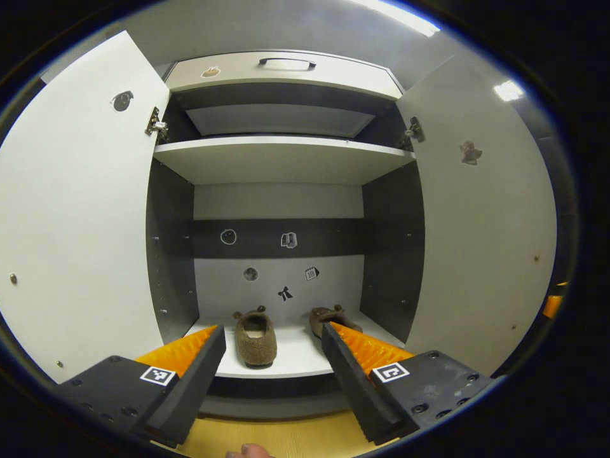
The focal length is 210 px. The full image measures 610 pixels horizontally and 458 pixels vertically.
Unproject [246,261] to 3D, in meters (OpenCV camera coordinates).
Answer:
(-0.159, 0.102, 0.531)

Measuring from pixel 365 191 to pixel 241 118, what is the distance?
42.0cm

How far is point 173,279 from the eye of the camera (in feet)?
1.184

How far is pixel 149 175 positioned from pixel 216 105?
0.247m

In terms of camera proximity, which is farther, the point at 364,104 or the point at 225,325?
the point at 225,325

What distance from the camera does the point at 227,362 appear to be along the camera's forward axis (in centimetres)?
29.9

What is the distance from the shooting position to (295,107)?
1.345 ft

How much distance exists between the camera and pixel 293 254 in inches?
21.98

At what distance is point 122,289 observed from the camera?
16.4cm

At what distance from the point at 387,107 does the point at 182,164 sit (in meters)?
0.494

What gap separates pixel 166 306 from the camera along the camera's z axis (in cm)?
30.5

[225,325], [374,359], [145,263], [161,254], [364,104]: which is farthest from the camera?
[225,325]

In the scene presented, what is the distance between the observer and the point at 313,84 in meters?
0.314

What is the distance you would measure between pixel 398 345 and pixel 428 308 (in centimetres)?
13.3

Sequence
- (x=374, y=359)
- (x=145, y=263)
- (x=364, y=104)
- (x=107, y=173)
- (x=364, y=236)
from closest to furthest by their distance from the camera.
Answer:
(x=374, y=359) < (x=107, y=173) < (x=145, y=263) < (x=364, y=104) < (x=364, y=236)

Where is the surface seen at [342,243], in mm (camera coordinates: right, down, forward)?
(110, 47, 588)

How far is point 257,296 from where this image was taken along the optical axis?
532 millimetres

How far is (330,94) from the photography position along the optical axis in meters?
0.352

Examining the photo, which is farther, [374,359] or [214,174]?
[214,174]

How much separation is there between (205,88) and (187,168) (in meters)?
0.207

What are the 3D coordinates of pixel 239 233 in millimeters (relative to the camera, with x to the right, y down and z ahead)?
(-176, 15, 530)

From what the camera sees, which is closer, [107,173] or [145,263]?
[107,173]

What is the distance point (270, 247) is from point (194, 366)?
18.79 inches
